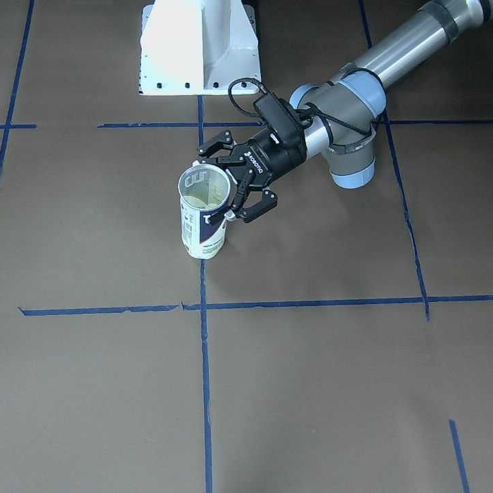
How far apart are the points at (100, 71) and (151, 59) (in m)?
0.116
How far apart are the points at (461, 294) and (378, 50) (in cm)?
46.1
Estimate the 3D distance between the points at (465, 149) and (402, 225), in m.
0.246
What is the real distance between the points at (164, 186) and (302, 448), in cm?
53.2
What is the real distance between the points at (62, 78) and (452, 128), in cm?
84.5
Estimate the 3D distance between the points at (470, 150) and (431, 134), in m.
0.088
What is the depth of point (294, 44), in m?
1.104
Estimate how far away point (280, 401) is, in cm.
77.6
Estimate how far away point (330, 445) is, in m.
0.749
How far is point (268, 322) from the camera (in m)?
0.825
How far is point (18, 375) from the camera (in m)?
0.772
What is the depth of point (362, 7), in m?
1.160
